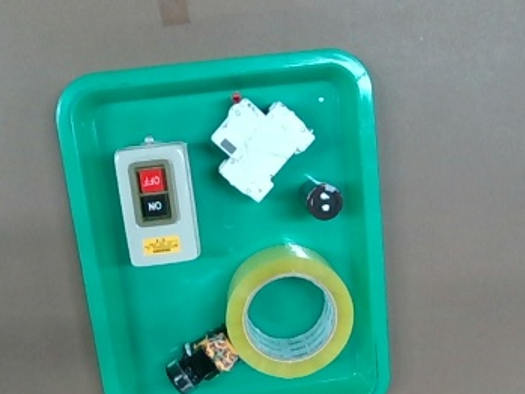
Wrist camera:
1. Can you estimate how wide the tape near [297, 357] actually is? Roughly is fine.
11 centimetres.
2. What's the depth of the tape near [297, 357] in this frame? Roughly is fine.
52 centimetres.
